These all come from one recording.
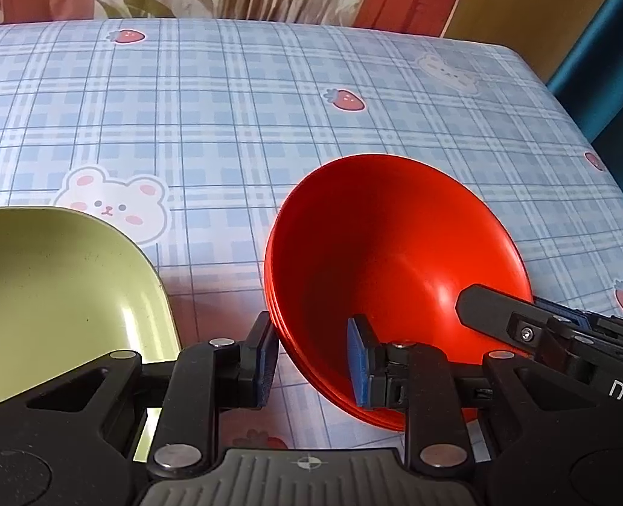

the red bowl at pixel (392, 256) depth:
21 centimetres
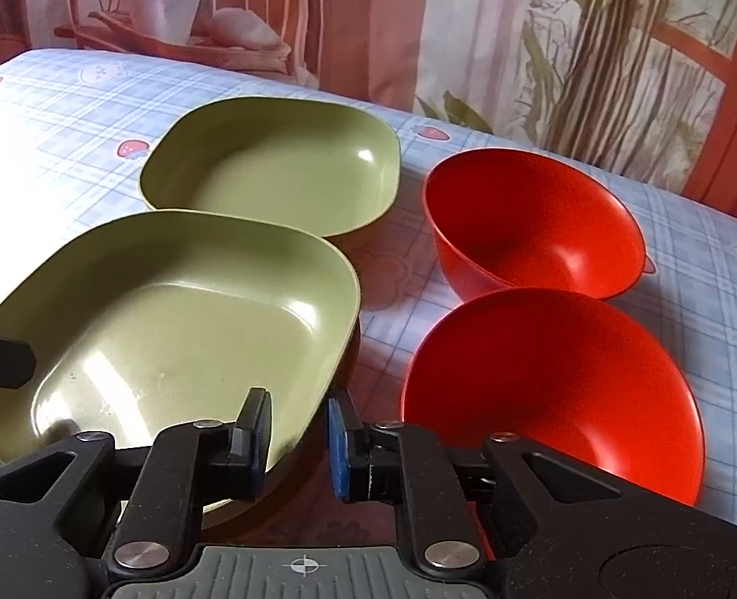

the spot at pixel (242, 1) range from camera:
50 centimetres
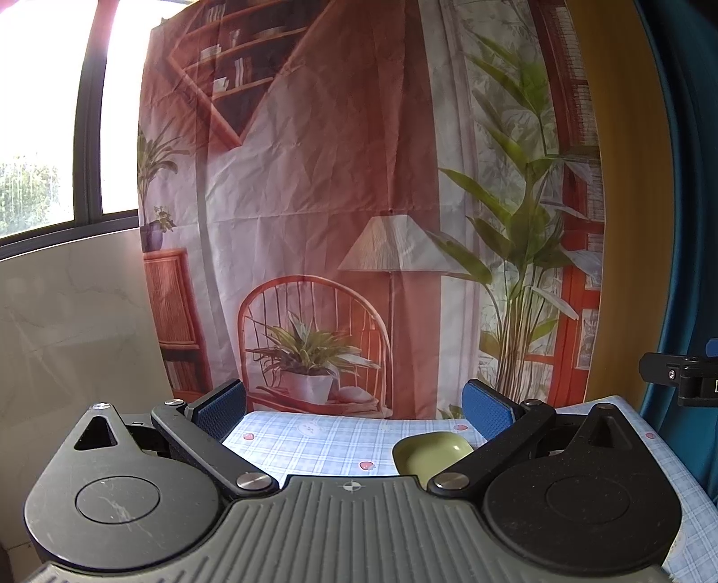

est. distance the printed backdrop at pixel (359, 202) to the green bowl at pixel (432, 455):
54 centimetres
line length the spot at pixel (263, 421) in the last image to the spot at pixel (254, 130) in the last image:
70 centimetres
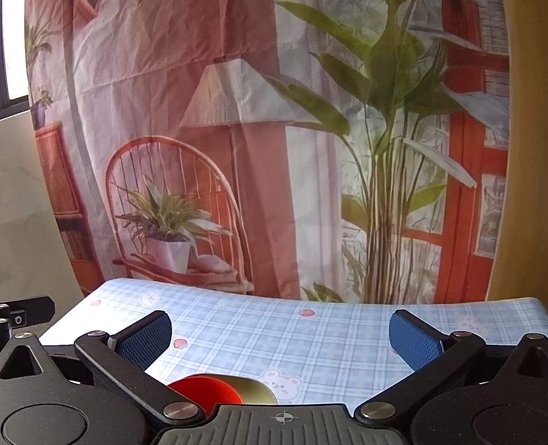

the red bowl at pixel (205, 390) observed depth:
36 centimetres
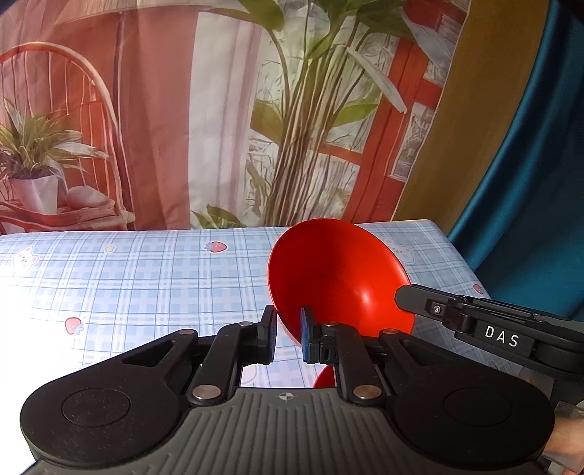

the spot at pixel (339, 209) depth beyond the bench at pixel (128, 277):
19 centimetres
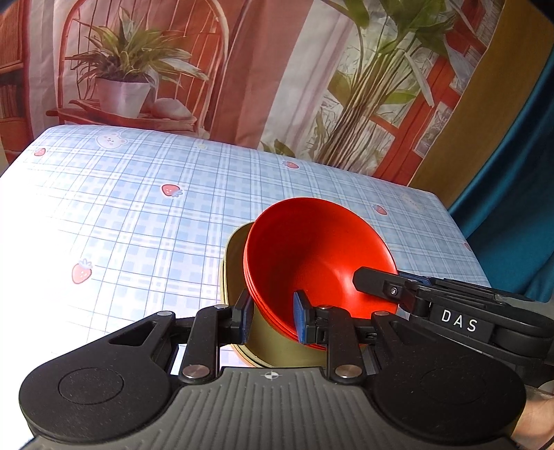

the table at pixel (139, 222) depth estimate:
28 centimetres
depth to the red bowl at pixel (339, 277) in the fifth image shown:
22 centimetres
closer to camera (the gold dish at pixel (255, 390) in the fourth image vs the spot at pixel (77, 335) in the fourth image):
the gold dish at pixel (255, 390) in the fourth image
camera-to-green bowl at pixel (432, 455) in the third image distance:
58 centimetres
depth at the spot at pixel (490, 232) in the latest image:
48 centimetres
